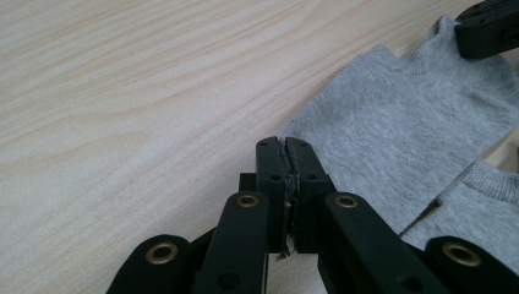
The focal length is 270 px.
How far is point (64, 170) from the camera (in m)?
0.11
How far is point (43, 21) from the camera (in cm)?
14.6
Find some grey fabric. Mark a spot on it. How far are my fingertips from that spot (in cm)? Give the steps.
Where the fingertips would meet: pixel (283, 162), depth: about 11.2 cm
Grey fabric: pixel (408, 115), depth: about 13.7 cm
Forward = object depth - fingertip depth = 13.7 - 11.2 = 2.5 cm
Right of the fingertips: about 6.7 cm
Down from the fingertips: about -2.3 cm
Total distance = sqrt(forward^2 + right^2 + down^2) = sqrt(2.5^2 + 6.7^2 + (-2.3)^2) = 7.5 cm
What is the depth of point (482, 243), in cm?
9.7
